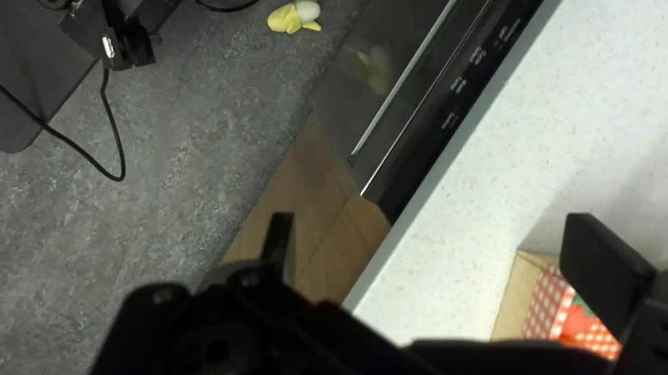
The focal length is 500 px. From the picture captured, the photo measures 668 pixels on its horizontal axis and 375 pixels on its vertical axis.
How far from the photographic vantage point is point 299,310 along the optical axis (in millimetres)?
98

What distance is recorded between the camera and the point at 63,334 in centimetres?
126.6

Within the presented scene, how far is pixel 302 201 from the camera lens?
0.775 metres

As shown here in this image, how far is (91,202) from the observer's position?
1167mm

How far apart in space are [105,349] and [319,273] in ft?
1.579

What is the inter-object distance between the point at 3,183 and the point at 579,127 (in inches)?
46.89

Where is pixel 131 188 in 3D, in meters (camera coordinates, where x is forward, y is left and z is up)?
(1.171, 0.477, -0.002)

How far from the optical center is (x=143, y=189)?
1176 millimetres

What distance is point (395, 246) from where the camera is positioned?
436mm

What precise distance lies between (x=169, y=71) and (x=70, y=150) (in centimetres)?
29.0

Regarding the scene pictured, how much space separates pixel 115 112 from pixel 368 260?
2.798 ft

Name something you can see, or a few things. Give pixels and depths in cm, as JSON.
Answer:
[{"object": "half-peeled toy banana", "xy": [295, 14], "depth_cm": 109.0}]

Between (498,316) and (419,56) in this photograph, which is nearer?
(498,316)

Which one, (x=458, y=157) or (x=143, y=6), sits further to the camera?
(x=143, y=6)

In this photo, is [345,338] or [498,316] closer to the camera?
[345,338]

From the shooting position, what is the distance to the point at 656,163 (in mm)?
446

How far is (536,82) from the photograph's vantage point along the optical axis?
40.7cm

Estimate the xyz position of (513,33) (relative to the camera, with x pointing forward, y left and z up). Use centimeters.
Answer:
(45.6, -16.7, 14.3)
